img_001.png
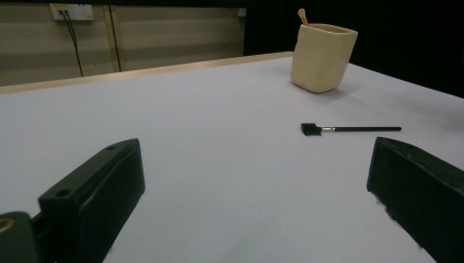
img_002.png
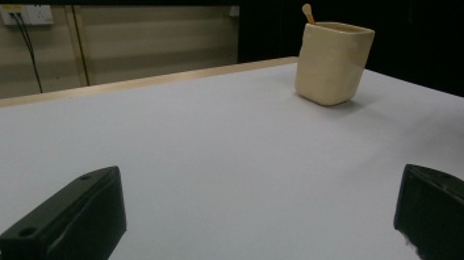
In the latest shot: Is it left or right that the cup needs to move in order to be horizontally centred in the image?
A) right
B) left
B
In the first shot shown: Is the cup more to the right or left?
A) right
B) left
A
